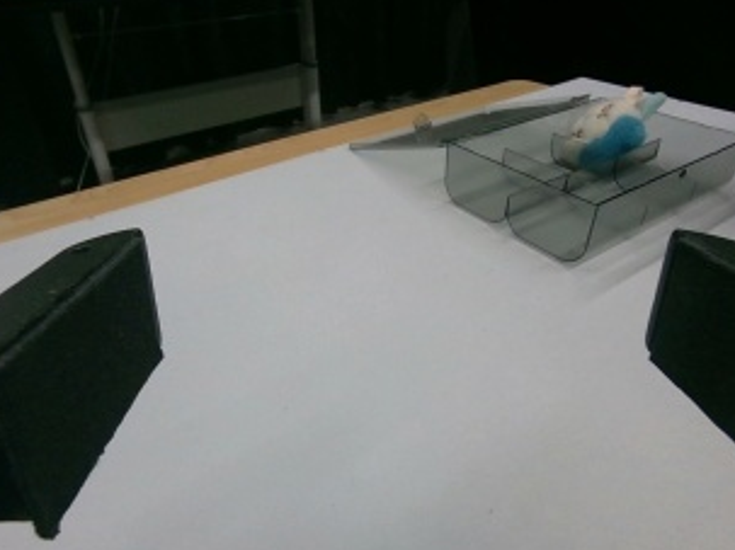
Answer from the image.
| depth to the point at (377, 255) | 13.2 inches |
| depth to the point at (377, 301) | 11.6 inches |
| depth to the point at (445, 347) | 10.3 inches |
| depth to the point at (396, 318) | 11.1 inches |
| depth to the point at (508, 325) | 10.9 inches |
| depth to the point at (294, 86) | 76.0 inches |
